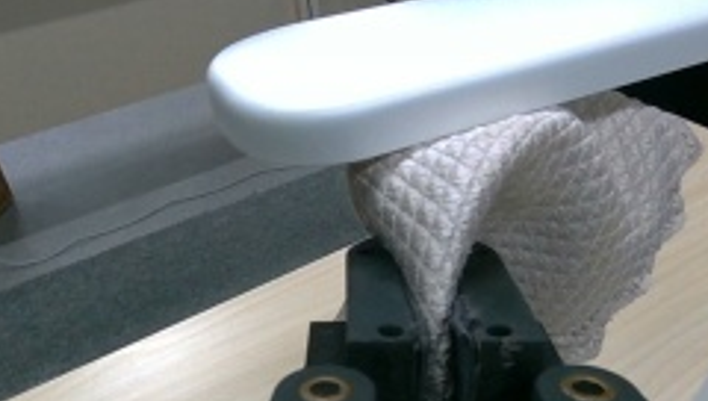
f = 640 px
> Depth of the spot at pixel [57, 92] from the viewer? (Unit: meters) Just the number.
1.46
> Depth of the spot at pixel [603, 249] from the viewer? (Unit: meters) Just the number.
0.12
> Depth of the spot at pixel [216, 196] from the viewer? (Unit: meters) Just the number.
1.80
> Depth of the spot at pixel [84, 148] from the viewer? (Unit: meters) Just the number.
2.10
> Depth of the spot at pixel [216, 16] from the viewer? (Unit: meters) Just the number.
1.58
